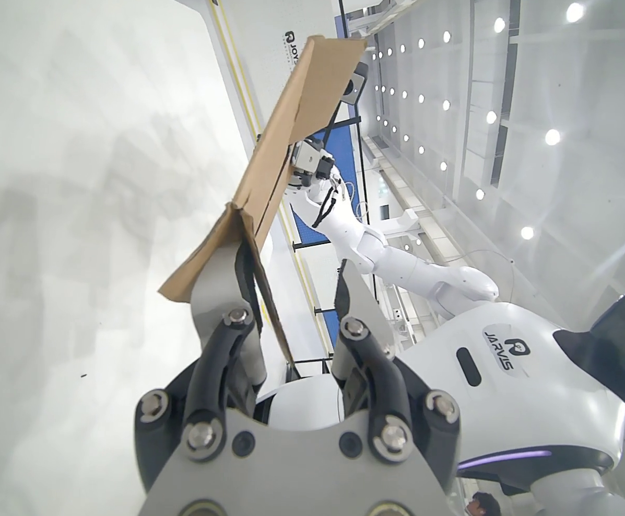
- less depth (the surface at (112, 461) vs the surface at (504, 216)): the surface at (112, 461)
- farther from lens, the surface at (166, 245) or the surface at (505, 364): the surface at (505, 364)
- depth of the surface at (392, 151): 22 ft
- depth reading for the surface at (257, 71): 8 ft
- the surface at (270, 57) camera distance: 8 ft
